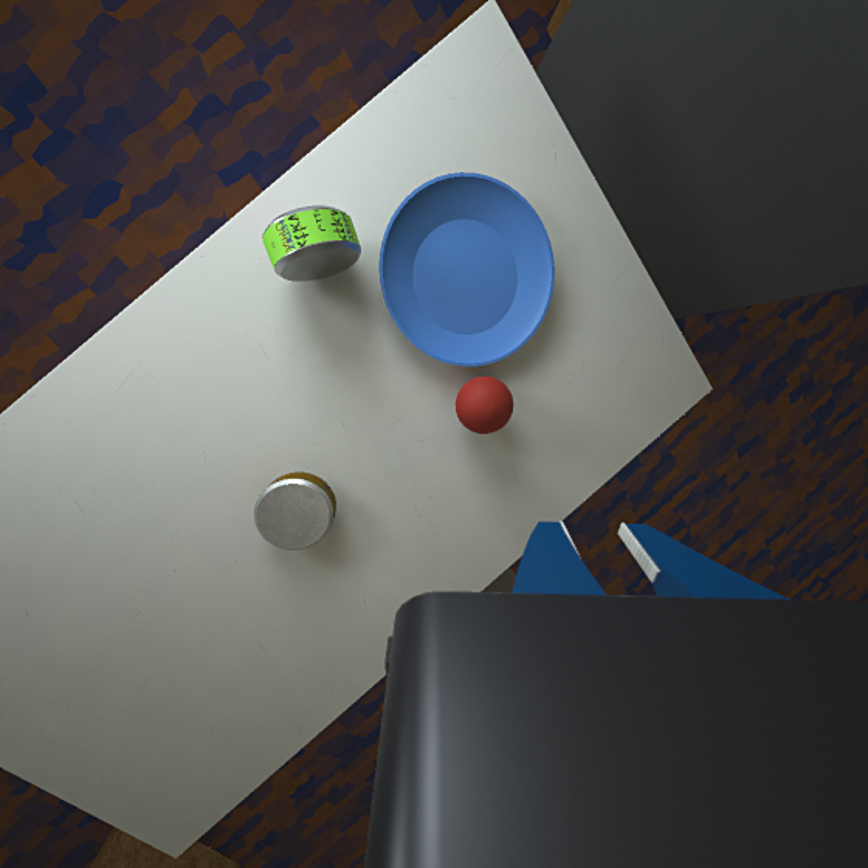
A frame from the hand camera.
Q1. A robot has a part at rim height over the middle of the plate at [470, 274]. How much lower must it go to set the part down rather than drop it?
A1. 1.7 cm

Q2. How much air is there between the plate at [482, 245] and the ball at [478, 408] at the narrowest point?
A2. 1.4 cm

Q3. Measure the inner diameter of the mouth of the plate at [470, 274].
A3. 19.4 cm

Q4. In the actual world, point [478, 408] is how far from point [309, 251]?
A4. 21.3 cm

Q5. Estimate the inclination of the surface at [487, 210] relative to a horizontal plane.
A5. 23 degrees

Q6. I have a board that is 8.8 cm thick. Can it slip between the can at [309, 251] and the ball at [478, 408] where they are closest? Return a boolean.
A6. True

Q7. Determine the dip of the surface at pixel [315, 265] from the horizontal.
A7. 90 degrees

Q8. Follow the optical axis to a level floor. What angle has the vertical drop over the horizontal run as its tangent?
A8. 76 degrees

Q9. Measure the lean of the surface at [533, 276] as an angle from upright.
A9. 65 degrees

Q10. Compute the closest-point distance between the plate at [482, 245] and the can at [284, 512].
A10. 19.0 cm

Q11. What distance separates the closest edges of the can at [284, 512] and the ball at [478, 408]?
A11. 17.3 cm

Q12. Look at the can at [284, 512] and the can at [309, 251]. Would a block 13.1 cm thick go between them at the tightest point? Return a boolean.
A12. True

